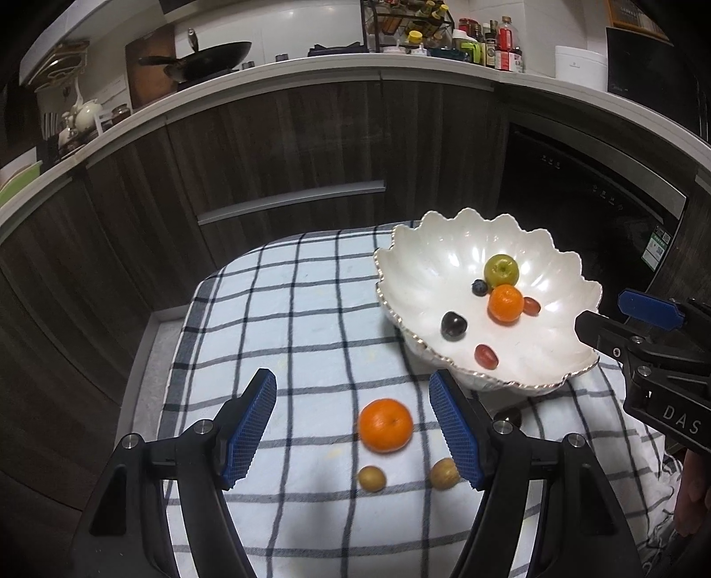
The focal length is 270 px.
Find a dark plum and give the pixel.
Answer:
(454, 325)

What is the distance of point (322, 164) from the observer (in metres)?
0.710

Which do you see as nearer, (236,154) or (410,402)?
(410,402)

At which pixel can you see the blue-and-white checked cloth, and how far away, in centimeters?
(276, 311), 33.4 centimeters

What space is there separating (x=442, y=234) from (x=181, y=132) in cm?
71.1

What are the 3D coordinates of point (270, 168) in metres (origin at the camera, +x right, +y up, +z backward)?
(-0.237, 0.340, -0.686)

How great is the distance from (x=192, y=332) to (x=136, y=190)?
2.151ft

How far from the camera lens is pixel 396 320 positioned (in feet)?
0.790

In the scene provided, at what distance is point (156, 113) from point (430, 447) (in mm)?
885

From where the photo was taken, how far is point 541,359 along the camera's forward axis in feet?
0.792

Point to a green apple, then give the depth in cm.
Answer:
(501, 270), 30.2 cm

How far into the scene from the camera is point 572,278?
0.277 m

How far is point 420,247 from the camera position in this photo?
0.359m

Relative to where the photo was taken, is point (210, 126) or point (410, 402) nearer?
point (410, 402)

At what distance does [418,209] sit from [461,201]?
0.166 metres

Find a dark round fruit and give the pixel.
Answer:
[508, 416]

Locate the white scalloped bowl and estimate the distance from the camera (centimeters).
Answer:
(414,276), 34.6 centimeters

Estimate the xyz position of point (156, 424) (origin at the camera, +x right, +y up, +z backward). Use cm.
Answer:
(-65.9, -43.7, -64.0)

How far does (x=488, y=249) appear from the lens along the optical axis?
0.365 metres

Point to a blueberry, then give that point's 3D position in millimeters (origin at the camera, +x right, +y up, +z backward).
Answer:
(479, 287), at (157, 3, -320)

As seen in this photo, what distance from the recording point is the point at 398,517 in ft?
0.520

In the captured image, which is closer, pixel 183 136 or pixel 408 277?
pixel 408 277

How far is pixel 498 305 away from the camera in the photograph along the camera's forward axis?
10.98 inches
